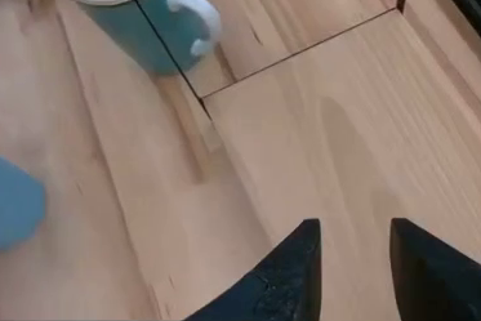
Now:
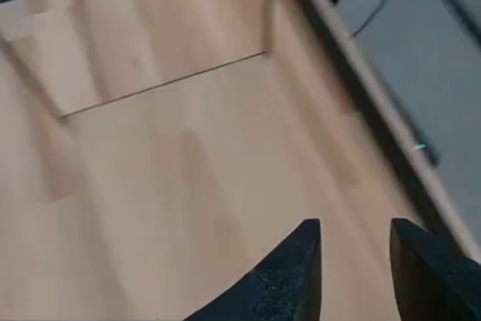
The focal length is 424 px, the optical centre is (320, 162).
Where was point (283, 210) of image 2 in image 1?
[443, 180]
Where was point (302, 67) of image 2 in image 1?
[431, 20]
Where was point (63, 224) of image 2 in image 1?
[212, 207]
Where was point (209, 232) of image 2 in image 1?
[367, 208]
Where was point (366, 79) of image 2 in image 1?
out of view
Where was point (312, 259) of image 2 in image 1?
on the gripper
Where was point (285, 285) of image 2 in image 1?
on the gripper
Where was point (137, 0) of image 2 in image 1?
out of view
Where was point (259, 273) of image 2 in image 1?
on the gripper
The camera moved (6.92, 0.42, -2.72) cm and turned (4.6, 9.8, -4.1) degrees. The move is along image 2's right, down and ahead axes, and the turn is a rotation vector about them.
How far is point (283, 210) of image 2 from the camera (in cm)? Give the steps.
Same point in image 1: (443, 180)
Lens distortion: small
With the camera's turn undone = (443, 180) rotated by (-4.6, -9.8, 4.1) degrees = (365, 219)
Parallax in x = 365 - 283 = 82 px
Pixels from centre = 365 - 320 = 45 px
Depth = (focal length * move right - pixels from centre * move ahead) / parallax = (424 * 6.92 - 45 * (-2.72)) / 82 = (2934.08 - (-122.4)) / 82 = 3056.48 / 82 = 37.3 cm
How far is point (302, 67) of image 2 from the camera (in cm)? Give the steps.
Same point in image 1: (431, 20)
Lens distortion: small
With the camera's turn undone = (431, 20) rotated by (-4.6, -9.8, 4.1) degrees = (363, 66)
Parallax in x = 363 - 302 = 61 px
Pixels from centre = 363 - 320 = 43 px
Depth = (focal length * move right - pixels from centre * move ahead) / parallax = (424 * 6.92 - 43 * (-2.72)) / 61 = (2934.08 - (-116.96)) / 61 = 3051.04 / 61 = 50.0 cm
